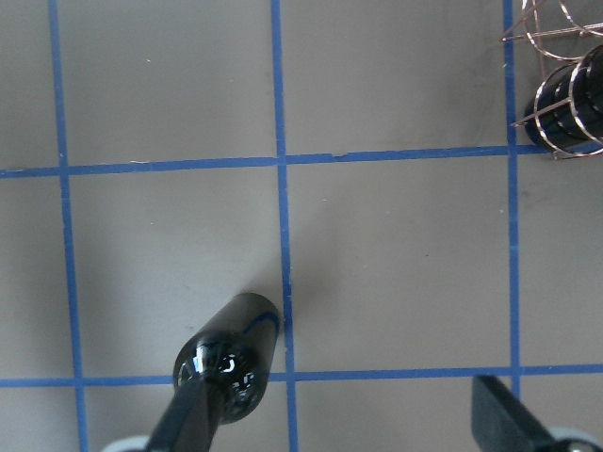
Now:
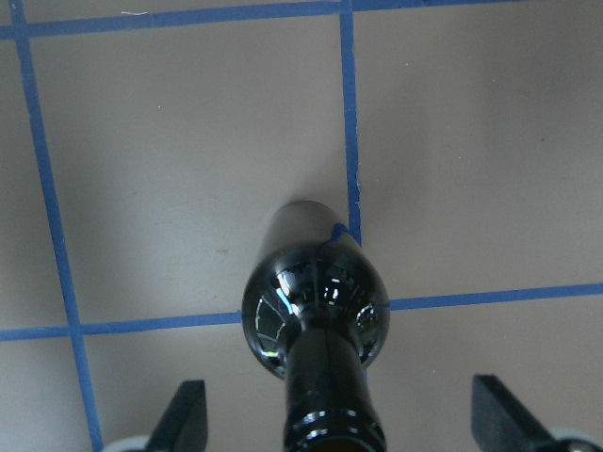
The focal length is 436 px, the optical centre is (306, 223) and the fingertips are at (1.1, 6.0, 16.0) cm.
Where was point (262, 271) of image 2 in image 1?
[189, 344]
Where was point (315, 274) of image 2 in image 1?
[219, 350]
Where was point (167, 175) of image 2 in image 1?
[154, 271]
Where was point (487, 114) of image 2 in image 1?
[384, 236]
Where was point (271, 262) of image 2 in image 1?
[196, 339]
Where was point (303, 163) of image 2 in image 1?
[251, 266]
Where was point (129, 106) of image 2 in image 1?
[131, 222]
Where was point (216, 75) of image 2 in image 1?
[191, 203]
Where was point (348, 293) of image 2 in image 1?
[238, 364]
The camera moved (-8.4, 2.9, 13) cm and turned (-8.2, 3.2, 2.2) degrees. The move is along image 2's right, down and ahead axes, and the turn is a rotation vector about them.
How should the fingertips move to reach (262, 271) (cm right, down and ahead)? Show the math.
Match in image 1: (189, 344)
Lens distortion: small
Without the rotation = (189, 344) rotated by (8.2, -3.2, -2.2) degrees = (170, 285)
Disparity in x = 170 - 262 = -92 px
Pixels from centre = 170 - 306 = -136 px
Depth = (focal length × move right - pixels from centre × move ahead) / disparity = (436 × (-8.4) - (-136) × 13) / (-92) = (-3662.4 - (-1768)) / (-92) = -1894.4 / (-92) = 20.6 cm
Right of the camera = (x - centre x) × depth / focal length = (262 - 306) × 20.6 / 436 = -2.1 cm
Down from the camera = (y - centre y) × depth / focal length = (271 - 223) × 20.6 / 436 = 2.3 cm
Offset = (right, down, depth) - fingertips = (-2.1, 2.3, 20.6) - (1.1, 6.0, 16.0) = (-3.2, -3.7, 4.6) cm
Between the fingers? no
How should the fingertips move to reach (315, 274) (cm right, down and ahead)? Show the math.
Match in image 1: (219, 350)
Lens distortion: small
Without the rotation = (219, 350) rotated by (8.2, -3.2, -2.2) degrees = (200, 289)
Disparity in x = 200 - 315 = -115 px
Pixels from centre = 200 - 306 = -106 px
Depth = (focal length × move right - pixels from centre × move ahead) / disparity = (436 × (-8.4) - (-106) × 13) / (-115) = (-3662.4 - (-1378)) / (-115) = -2284.4 / (-115) = 19.9 cm
Right of the camera = (x - centre x) × depth / focal length = (315 - 306) × 19.9 / 436 = 0.4 cm
Down from the camera = (y - centre y) × depth / focal length = (274 - 223) × 19.9 / 436 = 2.3 cm
Offset = (right, down, depth) - fingertips = (0.4, 2.3, 19.9) - (1.1, 6.0, 16.0) = (-0.7, -3.7, 3.9) cm
Between the fingers? no
